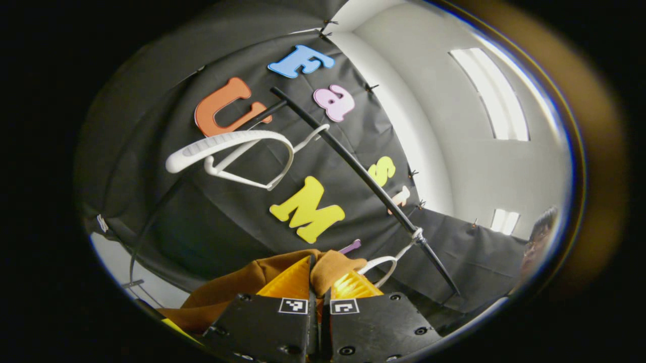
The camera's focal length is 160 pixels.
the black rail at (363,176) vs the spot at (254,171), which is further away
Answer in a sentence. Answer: My answer is the spot at (254,171).
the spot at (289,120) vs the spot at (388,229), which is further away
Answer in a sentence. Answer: My answer is the spot at (388,229).
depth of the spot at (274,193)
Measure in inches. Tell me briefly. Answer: Maybe 25.5 in.
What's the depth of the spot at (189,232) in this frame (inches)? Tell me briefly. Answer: Approximately 19.5 in.
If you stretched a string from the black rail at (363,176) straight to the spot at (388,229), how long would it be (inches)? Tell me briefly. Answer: roughly 38.2 in
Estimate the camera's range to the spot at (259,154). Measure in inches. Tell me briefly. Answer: Depth: 23.2 in.
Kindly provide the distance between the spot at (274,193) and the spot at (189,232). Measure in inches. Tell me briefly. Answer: Just about 17.8 in.
